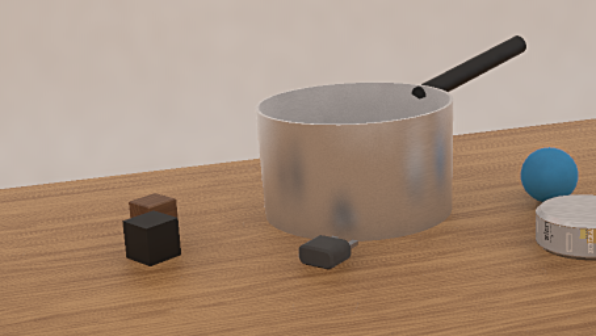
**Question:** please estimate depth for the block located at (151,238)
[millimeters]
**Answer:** 888 millimeters.

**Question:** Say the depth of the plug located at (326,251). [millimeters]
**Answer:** 857 millimeters.

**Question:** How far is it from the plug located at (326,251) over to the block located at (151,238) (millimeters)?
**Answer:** 162 millimeters.

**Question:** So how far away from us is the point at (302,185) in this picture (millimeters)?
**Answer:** 929 millimeters.

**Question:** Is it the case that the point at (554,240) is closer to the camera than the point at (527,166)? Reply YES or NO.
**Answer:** YES.

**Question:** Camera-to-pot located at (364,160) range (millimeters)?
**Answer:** 903 millimeters.

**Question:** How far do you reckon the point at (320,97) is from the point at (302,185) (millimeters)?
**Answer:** 180 millimeters.

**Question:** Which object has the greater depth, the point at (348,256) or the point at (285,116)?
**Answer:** The point at (285,116).

